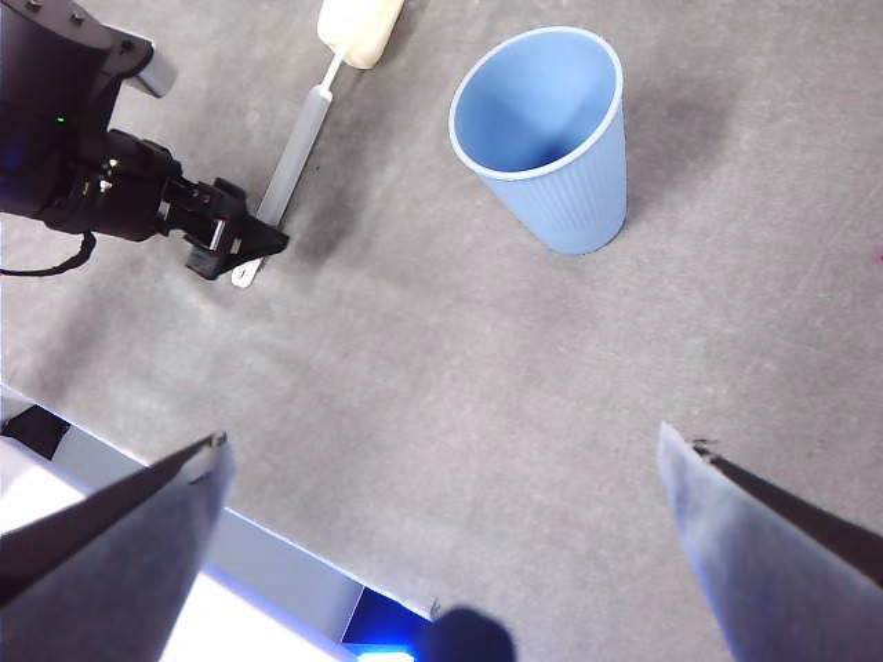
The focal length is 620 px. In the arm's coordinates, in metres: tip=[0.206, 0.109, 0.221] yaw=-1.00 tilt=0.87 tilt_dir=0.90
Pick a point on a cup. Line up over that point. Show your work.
Cup: pixel (534, 120)
Where the gripper would land: (601, 550)
Offset right in the image ≈ -0.007 m
Offset up in the image ≈ 0.226 m
Image right, in the arm's axes = (cos(yaw), sin(yaw)) = (cos(-1.00), sin(-1.00)) = (0.540, -0.841)
Image up, in the arm's axes = (-sin(yaw), cos(yaw)) = (0.841, 0.540)
Move = offset right × image right + offset up × image up = -0.007 × (0.540, -0.841) + 0.226 × (0.841, 0.540) = (0.186, 0.128) m
Target = tip + move = (0.206, 0.109) + (0.186, 0.128) = (0.392, 0.237) m
Length of the move = √(0.186² + 0.128²) = 0.226 m
Lined up already (within 0.02 m)? 0.226 ≥ 0.02, so no
